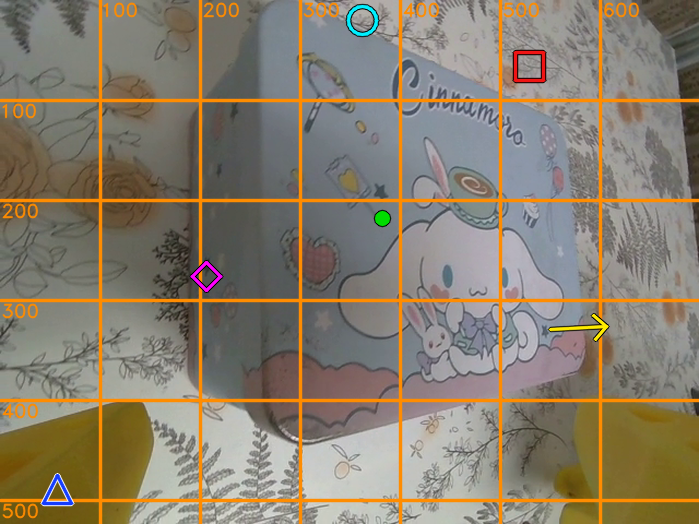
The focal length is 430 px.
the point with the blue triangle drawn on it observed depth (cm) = 7
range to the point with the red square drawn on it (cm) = 36
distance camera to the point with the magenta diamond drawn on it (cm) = 15
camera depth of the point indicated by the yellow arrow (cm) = 39
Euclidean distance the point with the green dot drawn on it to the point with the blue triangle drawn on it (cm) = 10
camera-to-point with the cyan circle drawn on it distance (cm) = 25
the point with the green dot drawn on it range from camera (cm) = 14
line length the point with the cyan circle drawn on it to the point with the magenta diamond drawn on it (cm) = 18
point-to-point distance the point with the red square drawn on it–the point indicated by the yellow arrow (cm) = 24
